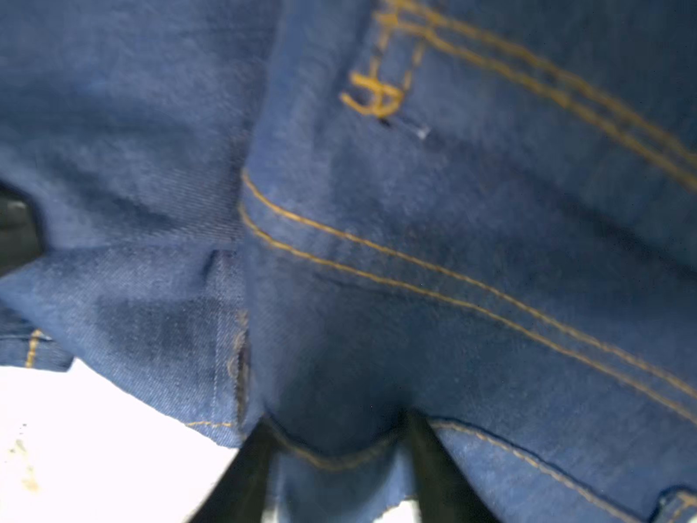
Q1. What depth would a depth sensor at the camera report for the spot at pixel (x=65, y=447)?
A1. 13.2 cm.

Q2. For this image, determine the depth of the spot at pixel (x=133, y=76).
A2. 7.8 cm.

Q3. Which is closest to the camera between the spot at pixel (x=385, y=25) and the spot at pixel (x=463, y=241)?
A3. The spot at pixel (x=385, y=25).

